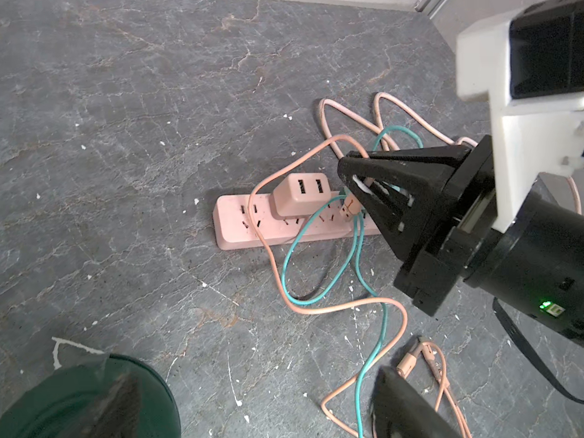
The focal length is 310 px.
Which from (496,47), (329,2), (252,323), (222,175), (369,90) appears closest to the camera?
(496,47)

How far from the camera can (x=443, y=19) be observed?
0.735 m

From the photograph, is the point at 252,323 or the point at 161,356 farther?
the point at 252,323

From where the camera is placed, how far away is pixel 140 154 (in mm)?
294

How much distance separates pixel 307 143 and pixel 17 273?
32.1cm

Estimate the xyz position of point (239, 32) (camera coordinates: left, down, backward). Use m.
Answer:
(0.076, -0.246, -0.428)

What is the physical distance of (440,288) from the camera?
18.3 cm

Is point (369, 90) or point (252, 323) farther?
point (369, 90)

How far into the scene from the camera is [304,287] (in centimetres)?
31.8

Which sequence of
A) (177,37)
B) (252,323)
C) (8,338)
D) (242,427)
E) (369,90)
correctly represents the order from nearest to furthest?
(8,338)
(242,427)
(252,323)
(177,37)
(369,90)

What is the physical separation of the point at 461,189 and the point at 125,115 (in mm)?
303

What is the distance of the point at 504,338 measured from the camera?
0.415 metres

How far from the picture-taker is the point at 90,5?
336 millimetres

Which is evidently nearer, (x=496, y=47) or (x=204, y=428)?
(x=496, y=47)

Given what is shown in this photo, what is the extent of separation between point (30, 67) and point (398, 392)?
39.1cm

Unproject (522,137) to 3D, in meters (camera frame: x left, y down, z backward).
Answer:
(-0.104, -0.035, -0.156)

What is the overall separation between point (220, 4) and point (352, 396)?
1.606ft

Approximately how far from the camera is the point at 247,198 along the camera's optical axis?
0.296 meters

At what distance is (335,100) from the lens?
0.458 meters

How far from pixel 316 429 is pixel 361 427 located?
4.5 cm

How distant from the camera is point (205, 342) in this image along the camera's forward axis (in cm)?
25.7

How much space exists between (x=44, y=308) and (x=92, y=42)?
27.0cm

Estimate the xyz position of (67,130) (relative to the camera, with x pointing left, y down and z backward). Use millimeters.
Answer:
(213, -79, -271)
